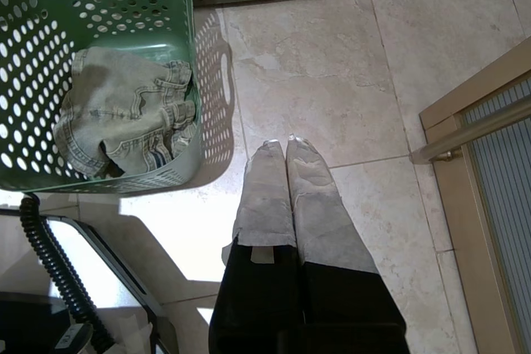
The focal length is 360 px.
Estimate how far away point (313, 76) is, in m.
0.749
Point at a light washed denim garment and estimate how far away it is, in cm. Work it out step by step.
Pixel: (124, 113)
Edges: (61, 107), (195, 130)
Span in pixels = √((195 - 61)² + (130 - 107)²) = 136 px
Actual span ≈ 23.0 cm
Distance from the camera = focal length · actual span / span in pixels = 360 · 23.0 / 136 = 60.9 cm
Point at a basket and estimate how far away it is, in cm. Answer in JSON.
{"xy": [7, 101], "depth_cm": 47.0}
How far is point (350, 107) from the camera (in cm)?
73.4
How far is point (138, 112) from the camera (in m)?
0.628
